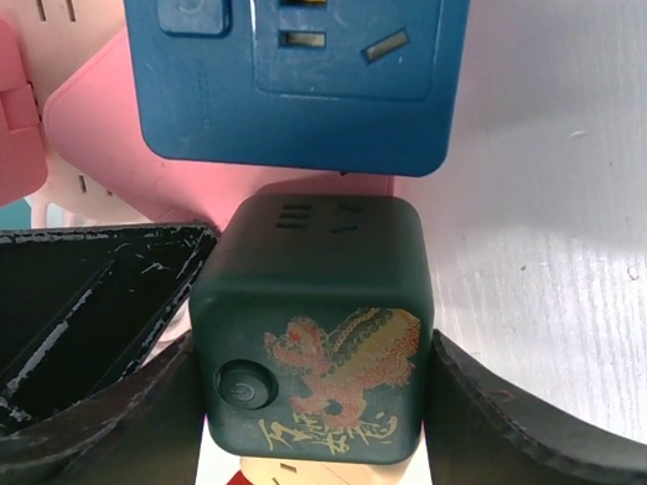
### Determine the physical width of the dark green cube plug.
5.3 centimetres

### From this vantage point, how far off is the blue cube socket?
11.8 centimetres, roughly.

### Estimate the distance that separates the blue cube socket near (x=295, y=67) and the dark green cube plug near (x=310, y=303).
I'd say 5.2 centimetres.

